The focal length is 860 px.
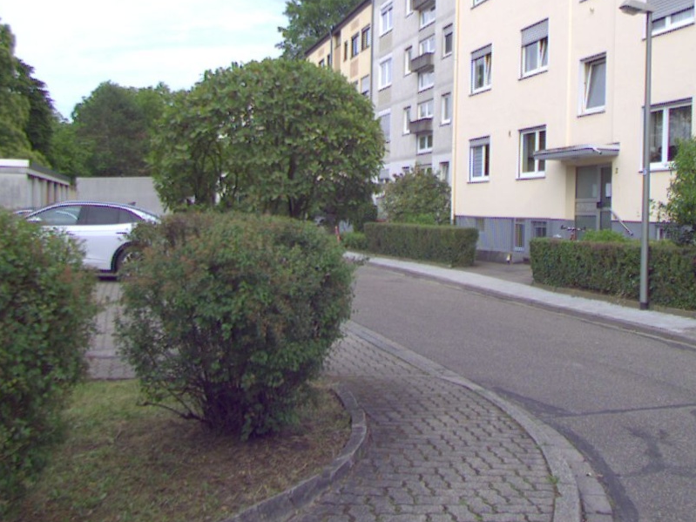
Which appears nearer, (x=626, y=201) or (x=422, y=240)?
(x=626, y=201)

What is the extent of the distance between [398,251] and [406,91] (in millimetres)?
16928

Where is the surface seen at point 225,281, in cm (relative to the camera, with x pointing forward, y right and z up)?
(451, -64, -10)

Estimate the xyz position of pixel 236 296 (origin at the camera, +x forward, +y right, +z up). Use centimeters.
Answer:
(448, -57, -18)

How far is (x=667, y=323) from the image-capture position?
11478 millimetres

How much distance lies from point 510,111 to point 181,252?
21365mm

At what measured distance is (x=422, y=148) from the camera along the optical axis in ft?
128

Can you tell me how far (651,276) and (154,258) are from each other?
10273 mm

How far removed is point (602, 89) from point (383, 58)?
24828 millimetres

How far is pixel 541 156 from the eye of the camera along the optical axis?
2151cm

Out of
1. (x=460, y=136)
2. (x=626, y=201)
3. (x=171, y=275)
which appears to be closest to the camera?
(x=171, y=275)

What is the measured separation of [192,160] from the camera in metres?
6.51

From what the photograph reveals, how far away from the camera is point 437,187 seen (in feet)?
98.7

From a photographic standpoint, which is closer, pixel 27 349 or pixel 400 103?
pixel 27 349

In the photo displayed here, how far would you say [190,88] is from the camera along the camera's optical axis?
21.8 feet

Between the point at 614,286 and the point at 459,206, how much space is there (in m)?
14.8

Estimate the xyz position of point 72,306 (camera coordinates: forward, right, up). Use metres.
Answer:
(3.18, -1.00, -0.16)

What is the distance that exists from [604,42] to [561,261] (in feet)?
22.2

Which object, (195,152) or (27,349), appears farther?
(27,349)

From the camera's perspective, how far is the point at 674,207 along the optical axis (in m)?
12.9

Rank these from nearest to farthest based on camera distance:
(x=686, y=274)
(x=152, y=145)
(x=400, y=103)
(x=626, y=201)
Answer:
1. (x=152, y=145)
2. (x=686, y=274)
3. (x=626, y=201)
4. (x=400, y=103)

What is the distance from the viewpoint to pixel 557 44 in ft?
72.7

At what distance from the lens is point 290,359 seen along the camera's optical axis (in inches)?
341
